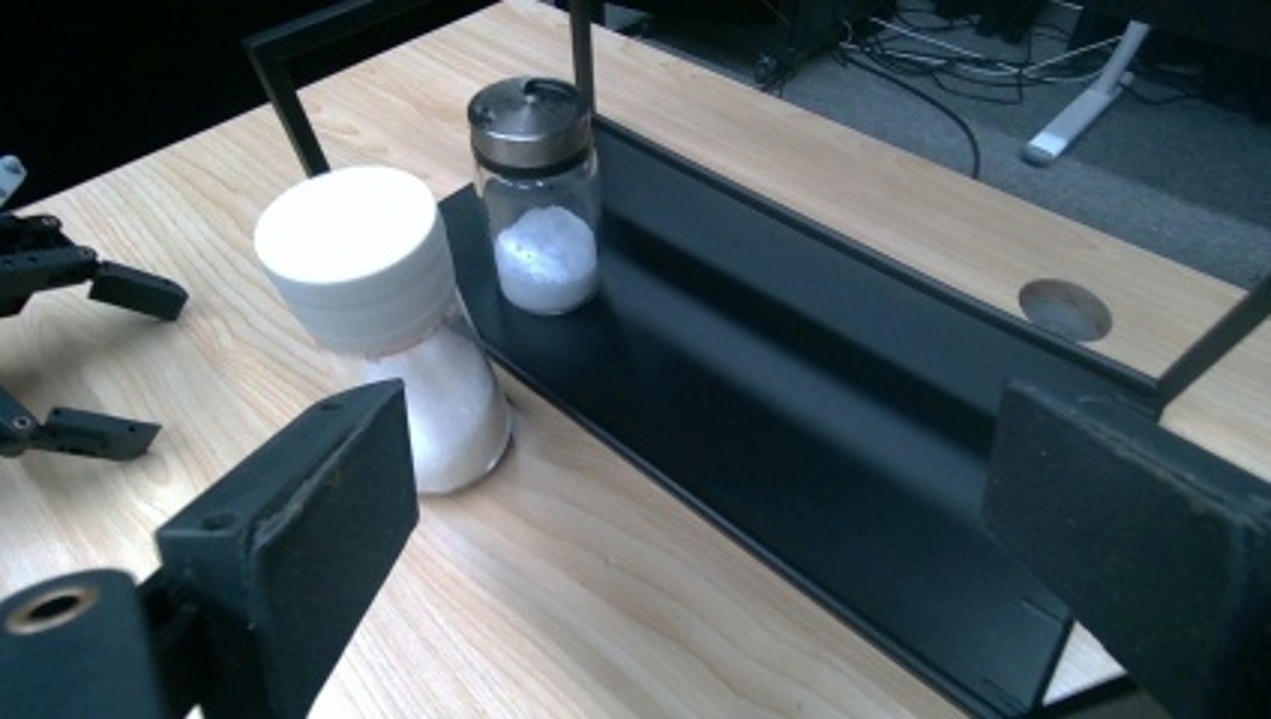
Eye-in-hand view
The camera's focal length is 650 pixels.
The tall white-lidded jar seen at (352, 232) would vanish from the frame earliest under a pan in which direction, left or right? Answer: right
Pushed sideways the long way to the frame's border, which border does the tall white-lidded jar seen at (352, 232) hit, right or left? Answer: right
